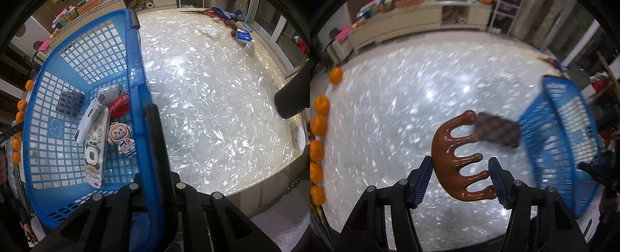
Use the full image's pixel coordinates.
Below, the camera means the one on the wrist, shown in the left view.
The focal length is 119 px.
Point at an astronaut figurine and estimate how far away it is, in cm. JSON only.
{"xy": [121, 138], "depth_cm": 17.4}
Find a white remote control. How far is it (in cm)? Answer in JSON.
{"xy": [95, 149], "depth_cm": 17.6}
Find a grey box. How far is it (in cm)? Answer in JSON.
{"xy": [110, 89], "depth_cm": 19.7}
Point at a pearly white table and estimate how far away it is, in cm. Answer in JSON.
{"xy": [213, 106], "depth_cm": 18.7}
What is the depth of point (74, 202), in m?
0.135
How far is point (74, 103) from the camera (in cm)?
20.4
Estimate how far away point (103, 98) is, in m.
0.189
